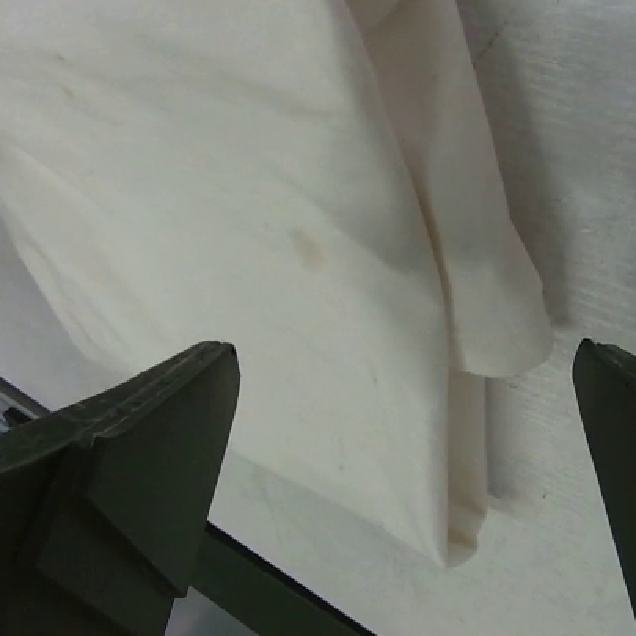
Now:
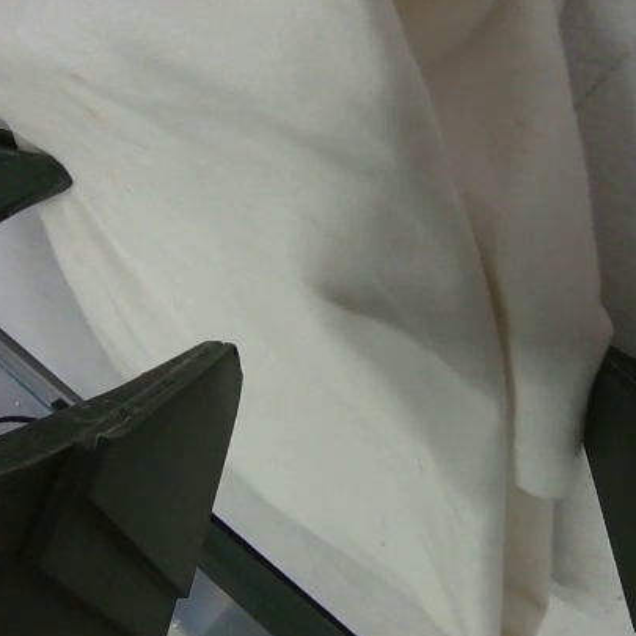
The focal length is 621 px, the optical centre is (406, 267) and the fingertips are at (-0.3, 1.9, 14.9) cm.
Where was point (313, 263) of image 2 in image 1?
[273, 210]
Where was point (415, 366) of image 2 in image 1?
[363, 286]
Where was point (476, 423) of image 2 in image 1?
[420, 323]
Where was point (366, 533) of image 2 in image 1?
[325, 460]
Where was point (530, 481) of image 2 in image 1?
[471, 363]
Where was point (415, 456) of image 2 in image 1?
[369, 370]
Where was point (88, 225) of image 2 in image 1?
[51, 212]
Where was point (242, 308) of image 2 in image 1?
[208, 267]
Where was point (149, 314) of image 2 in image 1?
[114, 291]
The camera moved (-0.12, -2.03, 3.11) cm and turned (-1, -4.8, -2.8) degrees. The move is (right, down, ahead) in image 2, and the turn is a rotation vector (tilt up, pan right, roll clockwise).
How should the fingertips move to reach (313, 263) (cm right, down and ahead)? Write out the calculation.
Match in image 1: (273, 210)
Lens distortion: small
With the camera's turn undone = (273, 210) rotated by (1, 4.8, 2.8) degrees = (330, 195)
Parallax in y = 195 − 263 = -68 px
Pixels from centre = 195 − 267 = -72 px
Depth = (focal length × move down − pixels from centre × move ahead) / parallax = (621 × (-2.03) − (-72) × 3.11) / (-68) = (-1260.63 − (-223.92)) / (-68) = -1036.71 / (-68) = 15.2 cm
Right of the camera = (x − centre x) × depth / focal length = (313 − 406) × 15.2 / 621 = -2.3 cm
Down from the camera = (y − centre y) × depth / focal length = (263 − 267) × 15.2 / 621 = -0.1 cm
From the fingertips = (right, down, depth) − fingertips = (-2.3, -0.1, 15.2) − (-0.3, 1.9, 14.9) = (-2.0, -2.0, 0.3) cm
Is that point where the fingertips would close? no
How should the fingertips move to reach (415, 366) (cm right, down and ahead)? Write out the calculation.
Match in image 1: (363, 286)
Lens distortion: small
With the camera's turn undone = (363, 286) rotated by (1, 4.8, 2.8) degrees = (414, 274)
Parallax in y = 274 − 366 = -92 px
Pixels from centre = 274 − 267 = 7 px
Depth = (focal length × move down − pixels from centre × move ahead) / parallax = (621 × (-2.03) − 7 × 3.11) / (-92) = (-1260.63 − 21.77) / (-92) = -1282.4 / (-92) = 13.9 cm
Right of the camera = (x − centre x) × depth / focal length = (415 − 406) × 13.9 / 621 = 0.2 cm
Down from the camera = (y − centre y) × depth / focal length = (366 − 267) × 13.9 / 621 = 2.2 cm
From the fingertips = (right, down, depth) − fingertips = (0.2, 2.2, 13.9) − (-0.3, 1.9, 14.9) = (0.5, 0.3, -1.0) cm
Is that point where the fingertips would close? yes
